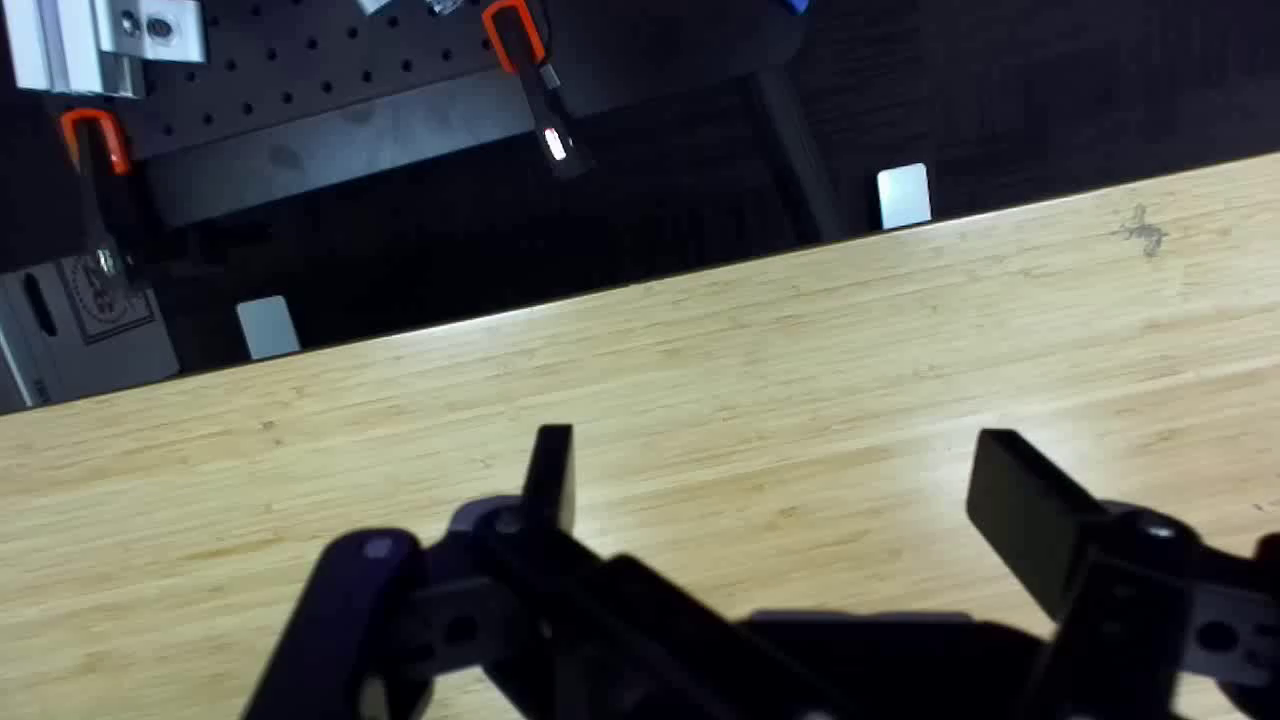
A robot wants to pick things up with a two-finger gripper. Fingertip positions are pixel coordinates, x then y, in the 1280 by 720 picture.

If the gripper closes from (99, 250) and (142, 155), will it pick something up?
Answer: No

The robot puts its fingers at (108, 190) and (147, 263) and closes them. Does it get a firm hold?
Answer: No

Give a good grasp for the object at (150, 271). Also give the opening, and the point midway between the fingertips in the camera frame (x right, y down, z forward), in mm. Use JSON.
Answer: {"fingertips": [[68, 218], [175, 205]], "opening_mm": 67, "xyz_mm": [-330, -97, 467]}

